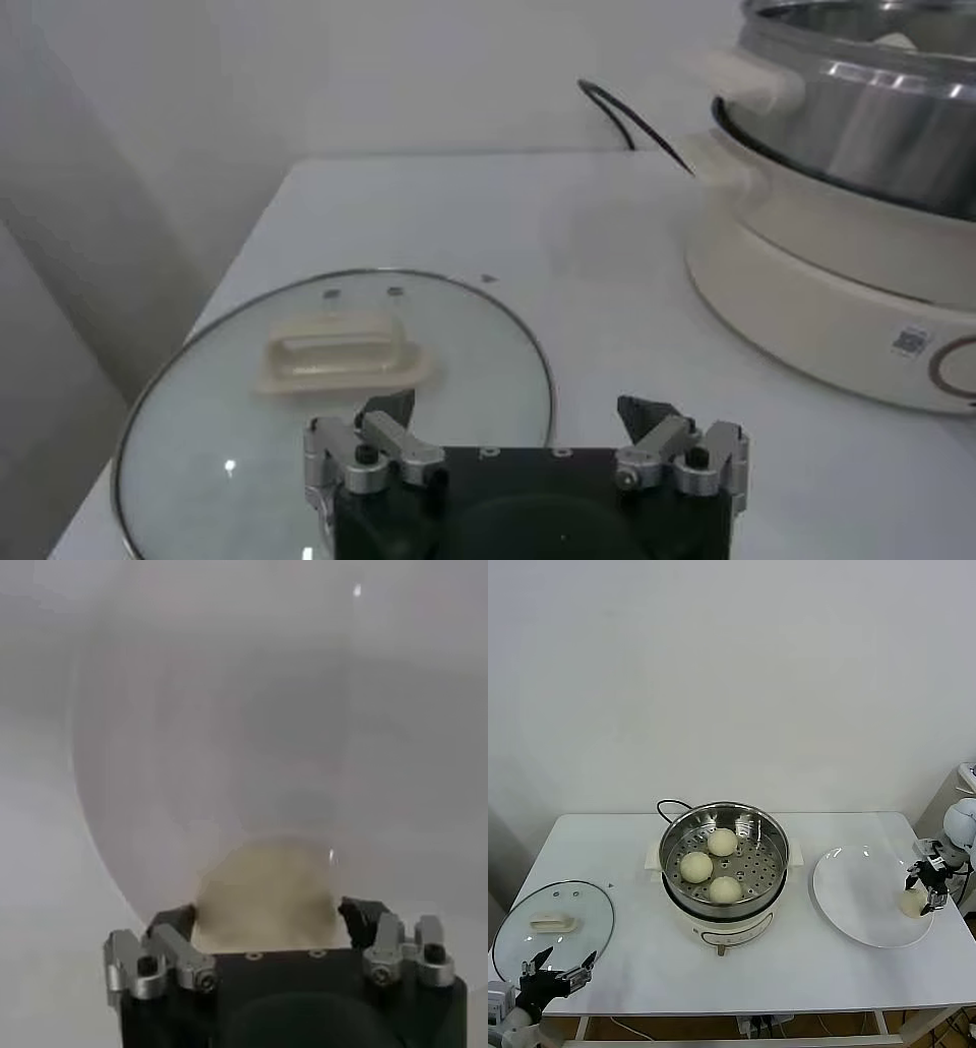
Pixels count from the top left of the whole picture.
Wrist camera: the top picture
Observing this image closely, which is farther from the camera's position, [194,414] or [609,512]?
[194,414]

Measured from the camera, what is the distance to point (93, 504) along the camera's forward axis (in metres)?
0.285

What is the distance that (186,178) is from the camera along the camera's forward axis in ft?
2.124

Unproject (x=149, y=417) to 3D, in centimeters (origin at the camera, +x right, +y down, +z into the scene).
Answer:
(-22.0, 8.7, 32.1)

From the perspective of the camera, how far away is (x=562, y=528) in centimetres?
12.7

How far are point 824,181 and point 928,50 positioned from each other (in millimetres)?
233

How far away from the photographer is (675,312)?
0.416 m

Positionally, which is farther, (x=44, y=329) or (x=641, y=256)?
(x=44, y=329)

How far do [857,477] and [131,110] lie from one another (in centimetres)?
78.4

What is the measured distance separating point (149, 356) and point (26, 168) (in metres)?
0.339

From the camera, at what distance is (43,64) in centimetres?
55.8

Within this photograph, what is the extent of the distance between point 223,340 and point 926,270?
46.2 cm

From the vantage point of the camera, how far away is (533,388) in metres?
0.343

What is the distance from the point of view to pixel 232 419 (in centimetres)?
31.9

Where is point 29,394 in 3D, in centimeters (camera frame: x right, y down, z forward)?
(-54.2, 13.3, 58.5)

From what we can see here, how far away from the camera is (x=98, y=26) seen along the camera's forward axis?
540mm

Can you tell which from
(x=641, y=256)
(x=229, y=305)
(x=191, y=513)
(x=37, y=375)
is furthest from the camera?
(x=37, y=375)
